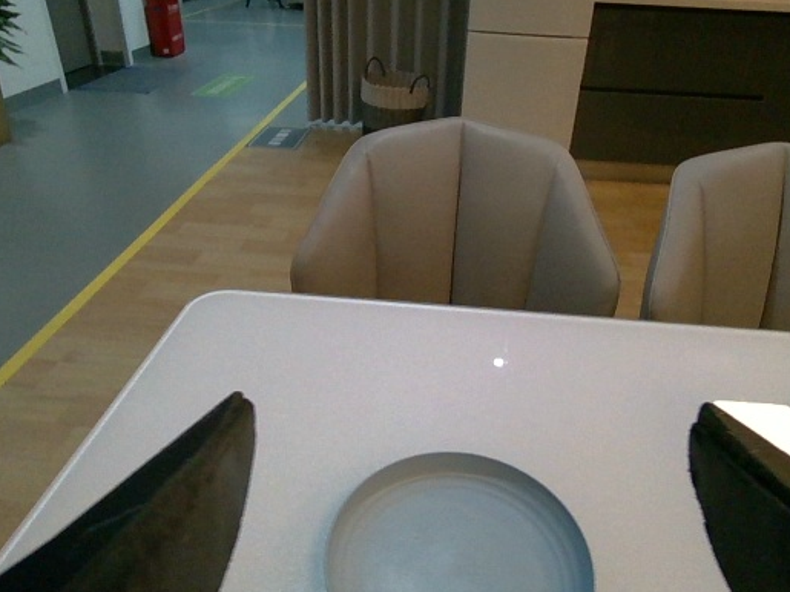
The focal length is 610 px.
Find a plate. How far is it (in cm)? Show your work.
Pixel: (459, 555)
Opposite edges: (327, 550), (588, 550)
Span in pixels = 588 - 327 = 261 px
Real span ≈ 20.1 cm
Distance = focal length · real span / span in pixels = 610 · 20.1 / 261 = 47.0 cm
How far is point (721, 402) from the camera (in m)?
0.663
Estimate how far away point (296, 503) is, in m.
0.524
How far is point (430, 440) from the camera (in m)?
0.598
